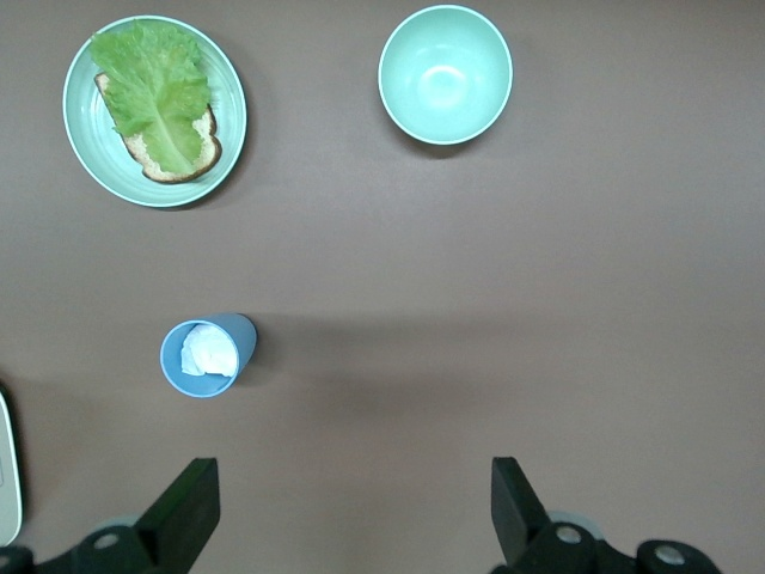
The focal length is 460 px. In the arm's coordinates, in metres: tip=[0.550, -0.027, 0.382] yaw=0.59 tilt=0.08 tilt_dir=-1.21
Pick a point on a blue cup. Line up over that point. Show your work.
Blue cup: pixel (237, 328)
Spot straight below the gripper: (383, 289)
Gap right in the image ≈ -0.156 m
Gap up in the image ≈ -0.029 m
Image right, in the arm's axes = (cos(yaw), sin(yaw)) = (cos(0.59), sin(0.59)) = (0.831, 0.556)
Image up, in the arm's axes = (-sin(yaw), cos(yaw)) = (-0.556, 0.831)
Move = gap right × image right + gap up × image up = -0.156 × (0.831, 0.556) + (-0.029) × (-0.556, 0.831) = (-0.114, -0.111) m
New position = tip + move = (0.550, -0.027) + (-0.114, -0.111) = (0.436, -0.138) m
Length of the move = √((-0.114)² + (-0.111)²) = 0.159 m
Lined up before the move (within 0.02 m)? 0.159 ≥ 0.02, so no
